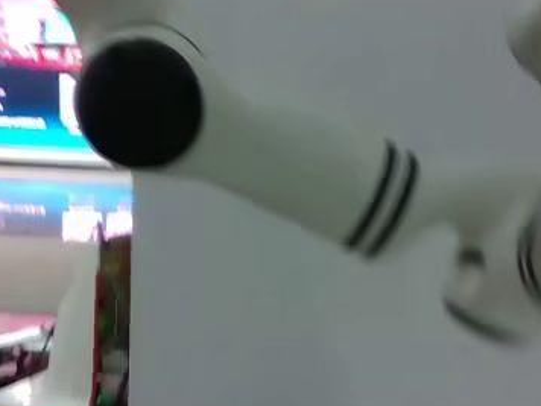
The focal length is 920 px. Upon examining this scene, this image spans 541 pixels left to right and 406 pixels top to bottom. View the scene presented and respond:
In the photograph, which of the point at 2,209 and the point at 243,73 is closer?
the point at 243,73

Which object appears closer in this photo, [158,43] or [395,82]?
[158,43]

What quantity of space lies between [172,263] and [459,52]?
0.30 meters

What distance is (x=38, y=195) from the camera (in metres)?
4.93

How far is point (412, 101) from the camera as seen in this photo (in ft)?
2.40

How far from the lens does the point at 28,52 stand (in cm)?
517.3

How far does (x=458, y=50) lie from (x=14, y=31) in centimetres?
477.7

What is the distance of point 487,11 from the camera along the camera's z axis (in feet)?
2.33

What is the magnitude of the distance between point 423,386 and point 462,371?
0.04 metres

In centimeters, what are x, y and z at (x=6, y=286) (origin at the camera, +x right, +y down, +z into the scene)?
(-111.2, 35.3, 386.7)

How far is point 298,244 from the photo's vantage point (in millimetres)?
767

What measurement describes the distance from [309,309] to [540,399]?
0.20m

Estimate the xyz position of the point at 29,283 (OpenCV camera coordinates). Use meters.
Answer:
(-1.024, 0.343, 3.897)

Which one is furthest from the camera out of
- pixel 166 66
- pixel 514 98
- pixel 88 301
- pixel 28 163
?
pixel 28 163

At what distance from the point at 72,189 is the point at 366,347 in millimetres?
4401

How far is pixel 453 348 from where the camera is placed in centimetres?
75.5

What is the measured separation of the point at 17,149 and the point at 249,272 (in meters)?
4.75

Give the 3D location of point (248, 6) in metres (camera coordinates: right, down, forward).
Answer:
(-0.018, -0.156, 0.746)

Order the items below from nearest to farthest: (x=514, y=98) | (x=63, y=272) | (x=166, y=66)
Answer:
1. (x=166, y=66)
2. (x=514, y=98)
3. (x=63, y=272)

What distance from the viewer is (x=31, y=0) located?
5.12 m

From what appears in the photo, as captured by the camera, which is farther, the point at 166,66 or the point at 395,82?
the point at 395,82

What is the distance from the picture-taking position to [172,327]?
31.67 inches

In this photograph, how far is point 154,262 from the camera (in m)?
0.80
